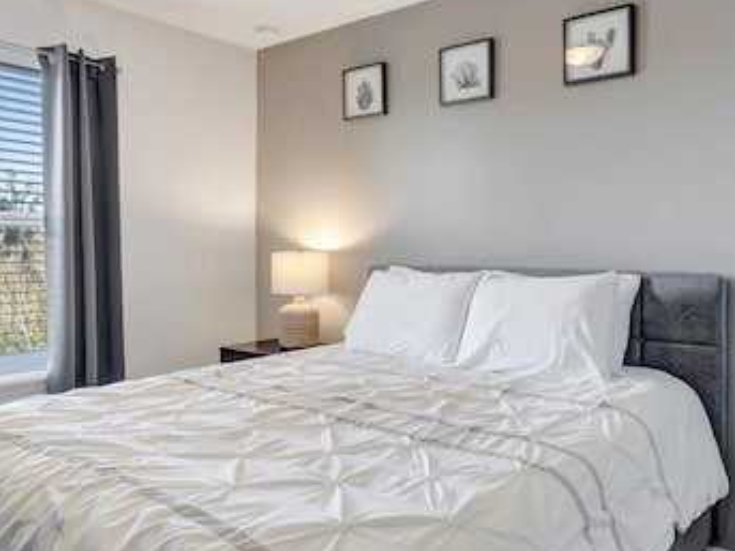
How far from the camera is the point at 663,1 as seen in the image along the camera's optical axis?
2612mm

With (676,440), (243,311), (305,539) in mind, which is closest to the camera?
(305,539)

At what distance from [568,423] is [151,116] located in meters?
2.76

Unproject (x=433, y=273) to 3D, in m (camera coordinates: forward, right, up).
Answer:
(3.15, 0.31, 0.02)

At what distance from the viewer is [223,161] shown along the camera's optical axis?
3.97 metres

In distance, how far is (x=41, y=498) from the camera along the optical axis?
1329 millimetres

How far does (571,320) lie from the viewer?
2412 millimetres

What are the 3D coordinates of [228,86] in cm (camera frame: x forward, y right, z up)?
(398, -87, 118)

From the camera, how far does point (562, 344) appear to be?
239 cm

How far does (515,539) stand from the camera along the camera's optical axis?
1249 mm

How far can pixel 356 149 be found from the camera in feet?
12.0

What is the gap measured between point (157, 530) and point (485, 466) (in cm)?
69

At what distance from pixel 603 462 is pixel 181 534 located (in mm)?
1025

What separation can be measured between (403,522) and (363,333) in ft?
5.91

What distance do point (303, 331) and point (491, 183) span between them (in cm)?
131

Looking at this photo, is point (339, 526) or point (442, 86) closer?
point (339, 526)

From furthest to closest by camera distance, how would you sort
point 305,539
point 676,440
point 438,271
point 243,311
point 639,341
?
point 243,311 → point 438,271 → point 639,341 → point 676,440 → point 305,539

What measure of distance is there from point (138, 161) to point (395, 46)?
5.02 feet

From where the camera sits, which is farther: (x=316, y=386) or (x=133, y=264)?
(x=133, y=264)

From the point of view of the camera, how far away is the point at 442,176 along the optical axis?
3.31 meters

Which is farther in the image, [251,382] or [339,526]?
[251,382]

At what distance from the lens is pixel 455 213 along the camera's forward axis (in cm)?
327

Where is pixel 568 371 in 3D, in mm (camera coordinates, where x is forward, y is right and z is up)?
(2353, 699, -330)
